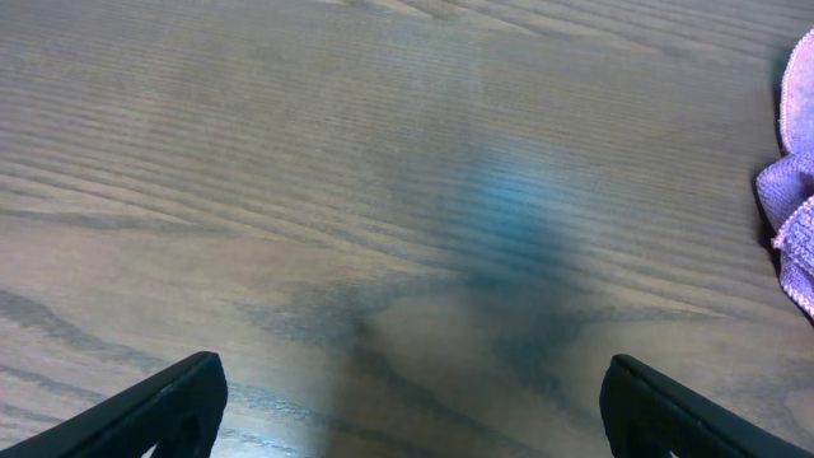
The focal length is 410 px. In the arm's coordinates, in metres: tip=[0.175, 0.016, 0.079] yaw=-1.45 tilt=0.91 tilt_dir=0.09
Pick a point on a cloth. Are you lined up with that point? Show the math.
Cloth: pixel (786, 178)
Going straight down, the gripper lands at: (396, 402)
Error right in the picture ≈ 0.217 m
Error up in the picture ≈ 0.119 m
Picture right, in the arm's axes = (cos(yaw), sin(yaw)) = (cos(-1.45), sin(-1.45)) = (0.121, -0.993)
Picture up, in the arm's axes = (-sin(yaw), cos(yaw)) = (0.993, 0.121)
Move = error right * picture right + error up * picture up = 0.217 * (0.121, -0.993) + 0.119 * (0.993, 0.121) = (0.144, -0.201) m
New position = tip + move = (0.175, 0.016) + (0.144, -0.201) = (0.319, -0.185) m
Distance to move = sqrt(0.144^2 + (-0.201)^2) = 0.247 m
Lined up (within 0.02 m)? 0.247 >= 0.02, so no
